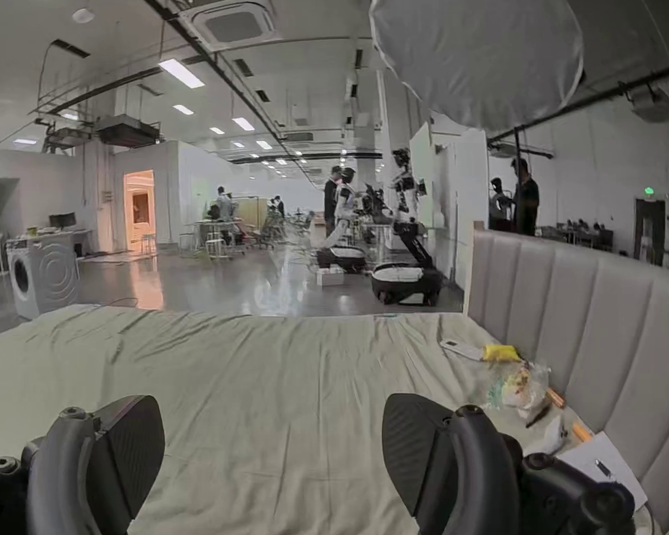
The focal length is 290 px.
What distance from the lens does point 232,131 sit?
7.04 m

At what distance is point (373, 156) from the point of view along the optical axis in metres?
7.12

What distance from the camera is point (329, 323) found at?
3.566ft

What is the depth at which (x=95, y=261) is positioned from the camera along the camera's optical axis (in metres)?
5.06

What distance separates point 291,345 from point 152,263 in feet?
17.74

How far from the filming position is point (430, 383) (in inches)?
26.58

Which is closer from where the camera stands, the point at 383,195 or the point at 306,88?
the point at 383,195

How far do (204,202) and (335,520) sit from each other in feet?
26.09

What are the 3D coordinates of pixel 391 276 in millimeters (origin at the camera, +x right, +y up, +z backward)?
(555, -82, -2810)

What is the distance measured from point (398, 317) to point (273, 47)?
7.14 meters

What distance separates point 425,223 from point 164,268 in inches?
174.10

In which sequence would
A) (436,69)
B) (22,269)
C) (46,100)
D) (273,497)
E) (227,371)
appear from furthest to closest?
(46,100) > (22,269) > (436,69) > (227,371) > (273,497)

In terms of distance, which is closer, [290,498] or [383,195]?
[290,498]

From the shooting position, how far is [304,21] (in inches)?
183.33

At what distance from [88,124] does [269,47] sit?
4926mm

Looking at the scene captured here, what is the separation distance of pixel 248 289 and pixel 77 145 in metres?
6.84

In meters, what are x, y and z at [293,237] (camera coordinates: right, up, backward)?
(-0.997, 0.738, -6.992)

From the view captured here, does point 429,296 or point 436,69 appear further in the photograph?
point 429,296

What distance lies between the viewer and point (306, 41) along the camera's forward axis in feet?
17.80

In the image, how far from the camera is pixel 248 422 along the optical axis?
51.3 cm

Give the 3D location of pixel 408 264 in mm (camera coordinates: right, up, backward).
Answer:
(763, 27, -2942)

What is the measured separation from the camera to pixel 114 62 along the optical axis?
13.870ft

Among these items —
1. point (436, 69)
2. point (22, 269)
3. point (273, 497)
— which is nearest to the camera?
point (273, 497)
